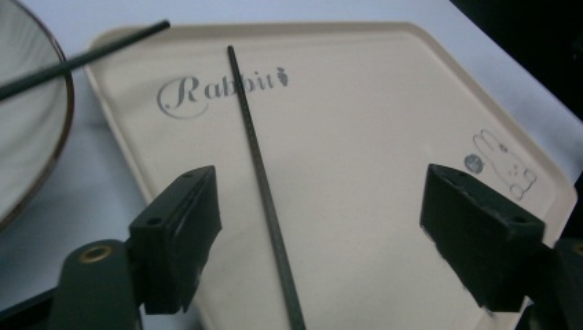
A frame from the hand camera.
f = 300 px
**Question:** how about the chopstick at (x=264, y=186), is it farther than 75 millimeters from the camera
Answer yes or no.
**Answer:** yes

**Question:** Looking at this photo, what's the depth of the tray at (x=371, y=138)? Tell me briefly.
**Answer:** The z-distance from the camera to the tray at (x=371, y=138) is 233 millimeters.

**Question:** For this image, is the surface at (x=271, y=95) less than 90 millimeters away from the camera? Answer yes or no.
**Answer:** no

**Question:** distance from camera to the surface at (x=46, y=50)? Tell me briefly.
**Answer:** From the viewpoint of this photo, the surface at (x=46, y=50) is 131 millimeters away.

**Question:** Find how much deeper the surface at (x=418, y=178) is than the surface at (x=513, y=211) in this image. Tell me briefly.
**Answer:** The surface at (x=418, y=178) is farther from the camera than the surface at (x=513, y=211) by 160 millimeters.

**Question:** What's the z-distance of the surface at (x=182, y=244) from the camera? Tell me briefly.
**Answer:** In camera coordinates, the surface at (x=182, y=244) has a depth of 71 millimeters.

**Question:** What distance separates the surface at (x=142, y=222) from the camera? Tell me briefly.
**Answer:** From the viewpoint of this photo, the surface at (x=142, y=222) is 66 millimeters away.

